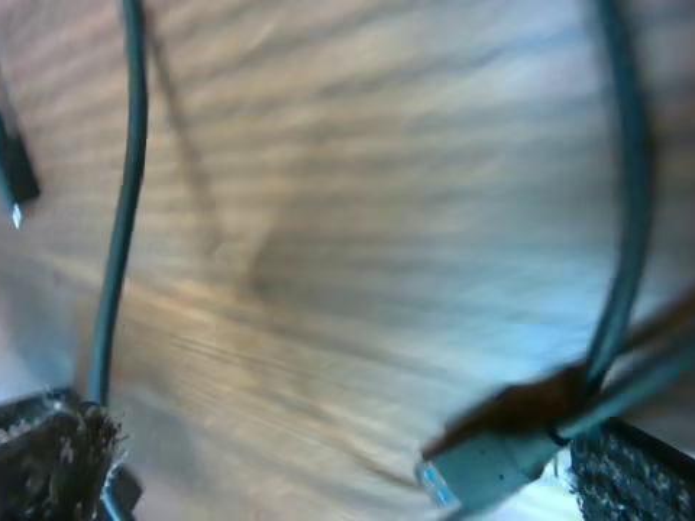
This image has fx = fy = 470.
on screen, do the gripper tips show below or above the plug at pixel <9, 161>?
Below

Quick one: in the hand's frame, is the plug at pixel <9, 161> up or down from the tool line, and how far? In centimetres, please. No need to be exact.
Up 4 centimetres

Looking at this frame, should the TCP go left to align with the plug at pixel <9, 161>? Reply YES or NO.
YES

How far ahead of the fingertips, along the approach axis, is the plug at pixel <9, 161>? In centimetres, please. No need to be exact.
About 8 centimetres

